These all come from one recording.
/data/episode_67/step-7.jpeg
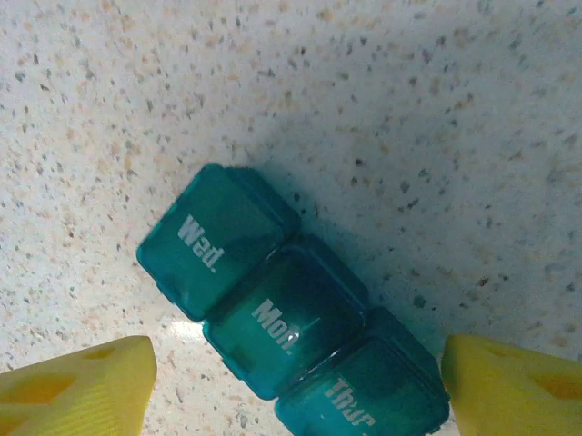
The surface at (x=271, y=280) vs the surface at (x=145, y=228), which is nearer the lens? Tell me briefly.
The surface at (x=271, y=280), I think.
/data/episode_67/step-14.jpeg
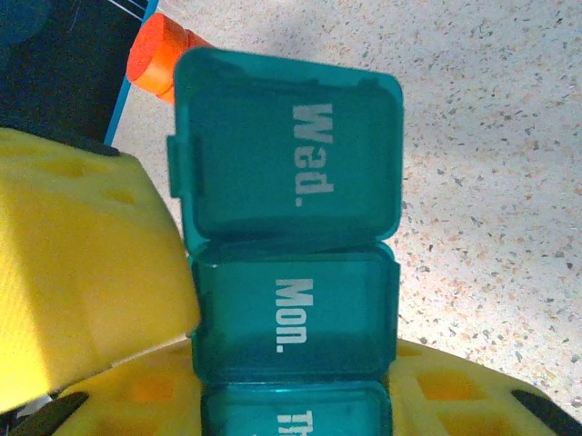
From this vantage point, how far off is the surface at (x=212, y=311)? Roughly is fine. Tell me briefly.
Roughly 3 inches from the viewpoint.
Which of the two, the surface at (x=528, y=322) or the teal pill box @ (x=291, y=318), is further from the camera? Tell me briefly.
That's the surface at (x=528, y=322).
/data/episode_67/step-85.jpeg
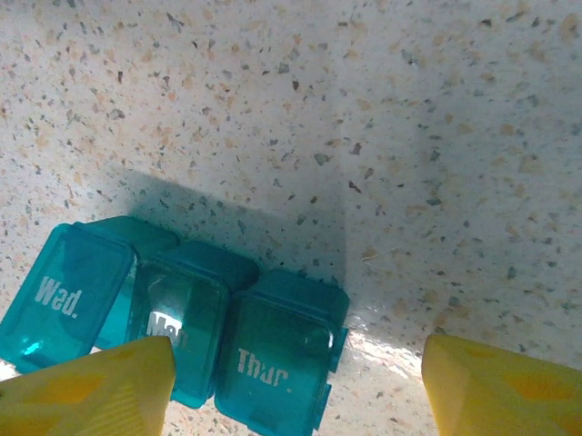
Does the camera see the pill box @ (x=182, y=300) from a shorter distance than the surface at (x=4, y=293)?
Yes
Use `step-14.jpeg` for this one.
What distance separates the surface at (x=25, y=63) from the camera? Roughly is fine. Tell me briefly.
The depth is 21 inches.
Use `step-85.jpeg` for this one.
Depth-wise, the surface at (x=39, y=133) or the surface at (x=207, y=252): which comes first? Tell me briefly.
Should be the surface at (x=207, y=252).
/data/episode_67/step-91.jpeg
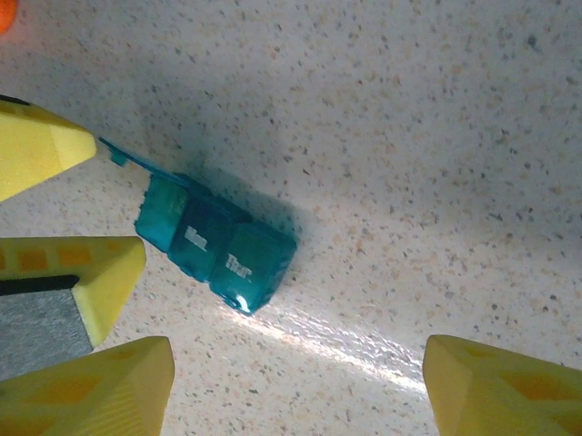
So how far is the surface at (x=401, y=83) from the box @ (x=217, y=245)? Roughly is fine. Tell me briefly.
4 inches or so.
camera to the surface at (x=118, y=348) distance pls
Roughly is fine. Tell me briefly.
That's 3 inches.
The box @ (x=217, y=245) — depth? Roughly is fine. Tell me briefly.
Around 7 inches.
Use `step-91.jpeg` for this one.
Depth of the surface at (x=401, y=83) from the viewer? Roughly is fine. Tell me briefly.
Around 6 inches.
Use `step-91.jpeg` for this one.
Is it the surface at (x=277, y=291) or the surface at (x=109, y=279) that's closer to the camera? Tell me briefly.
The surface at (x=109, y=279) is nearer the lens.
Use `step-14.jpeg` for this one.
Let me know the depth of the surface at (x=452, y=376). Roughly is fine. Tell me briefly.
Somewhere near 3 inches.
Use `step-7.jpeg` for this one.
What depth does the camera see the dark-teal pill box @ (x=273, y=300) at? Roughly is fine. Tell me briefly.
The camera is 4 inches from the dark-teal pill box @ (x=273, y=300).
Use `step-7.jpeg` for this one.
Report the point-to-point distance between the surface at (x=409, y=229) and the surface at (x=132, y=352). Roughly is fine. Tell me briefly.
3 inches or so.
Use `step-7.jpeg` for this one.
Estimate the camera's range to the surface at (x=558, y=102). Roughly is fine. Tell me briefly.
Maybe 3 inches.
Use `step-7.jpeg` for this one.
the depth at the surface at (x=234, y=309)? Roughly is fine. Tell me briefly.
Somewhere near 4 inches.
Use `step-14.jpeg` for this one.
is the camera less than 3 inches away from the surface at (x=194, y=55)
Yes
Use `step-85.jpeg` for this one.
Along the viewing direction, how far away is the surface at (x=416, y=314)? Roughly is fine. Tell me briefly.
Roughly 4 inches.
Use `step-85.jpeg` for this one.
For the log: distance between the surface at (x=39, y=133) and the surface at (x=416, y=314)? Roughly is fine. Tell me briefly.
It comes to 6 inches.
